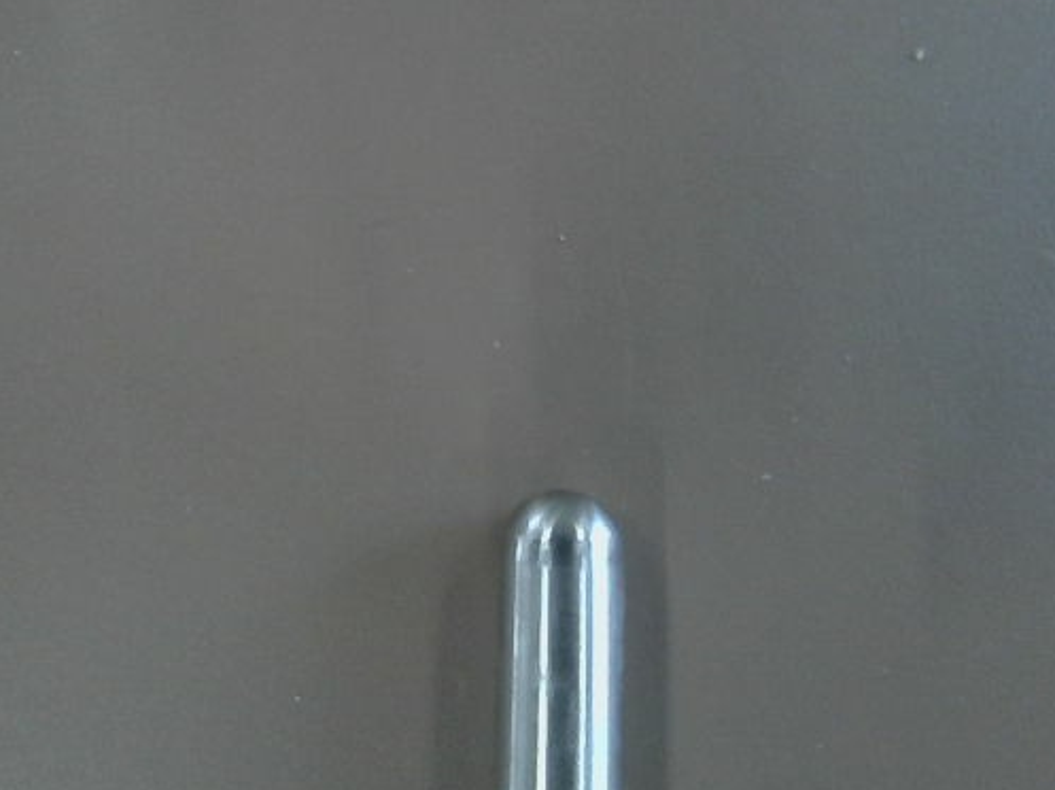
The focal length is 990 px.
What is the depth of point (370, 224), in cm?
21.6
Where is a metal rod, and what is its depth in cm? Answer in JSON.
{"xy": [567, 659], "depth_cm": 19.1}
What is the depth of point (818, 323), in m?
0.21
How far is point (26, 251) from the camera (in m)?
0.22
